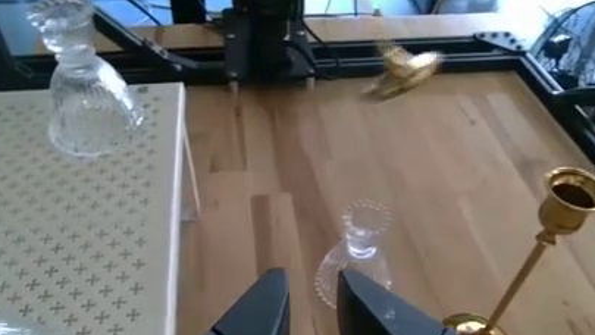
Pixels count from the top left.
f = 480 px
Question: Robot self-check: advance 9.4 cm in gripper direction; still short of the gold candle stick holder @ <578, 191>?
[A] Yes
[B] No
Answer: A

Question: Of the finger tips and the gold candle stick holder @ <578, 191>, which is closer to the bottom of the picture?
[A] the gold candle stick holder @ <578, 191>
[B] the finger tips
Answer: B

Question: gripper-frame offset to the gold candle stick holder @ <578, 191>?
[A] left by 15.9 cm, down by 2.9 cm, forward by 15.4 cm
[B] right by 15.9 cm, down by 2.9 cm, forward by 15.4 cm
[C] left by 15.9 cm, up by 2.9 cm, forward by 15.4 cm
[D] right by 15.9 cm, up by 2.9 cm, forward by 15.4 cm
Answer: B

